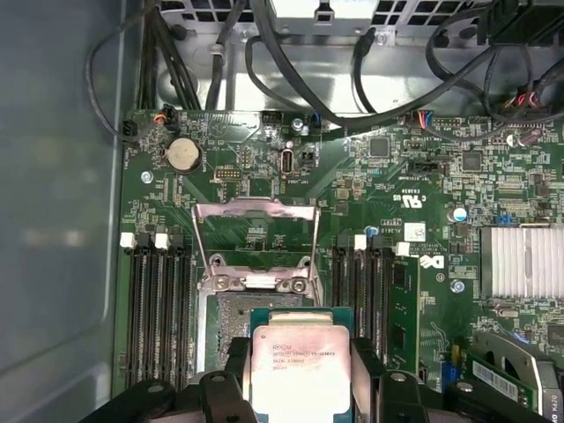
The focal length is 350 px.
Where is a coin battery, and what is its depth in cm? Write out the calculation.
Pixel: (183, 154)
Endpoints: (170, 141), (197, 168)
Apparent size = sqrt((197 - 170)^2 + (168 - 141)^2) = 38 px
Physical size ≈ 2.3 cm
Depth = focal length * physical size / apparent size = 350 * 2.3 / 38 = 21.2 cm
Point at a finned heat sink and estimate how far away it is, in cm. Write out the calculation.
Pixel: (524, 261)
Endpoints: (522, 227), (522, 297)
Apparent size = 297 - 227 = 70 px
Physical size ≈ 4.1 cm
Depth = focal length * physical size / apparent size = 350 * 4.1 / 70 = 20.5 cm
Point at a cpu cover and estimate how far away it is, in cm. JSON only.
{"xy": [250, 206], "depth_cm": 21.7}
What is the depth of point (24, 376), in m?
0.145
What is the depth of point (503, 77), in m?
0.231
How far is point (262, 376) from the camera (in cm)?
15.2
